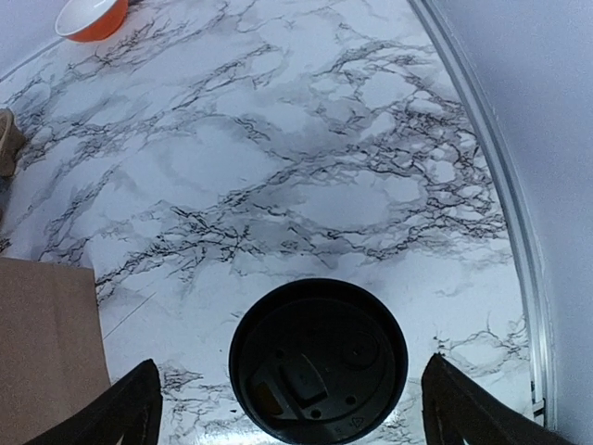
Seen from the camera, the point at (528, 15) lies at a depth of eight inches.
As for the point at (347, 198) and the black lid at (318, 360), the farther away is the point at (347, 198).
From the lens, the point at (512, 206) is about eleven inches away.
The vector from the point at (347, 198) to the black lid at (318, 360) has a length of six inches.
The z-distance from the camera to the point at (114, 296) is eleven inches.
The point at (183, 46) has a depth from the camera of thirteen inches.
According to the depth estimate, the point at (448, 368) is three inches from the camera.
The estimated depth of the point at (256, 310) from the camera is six inches.
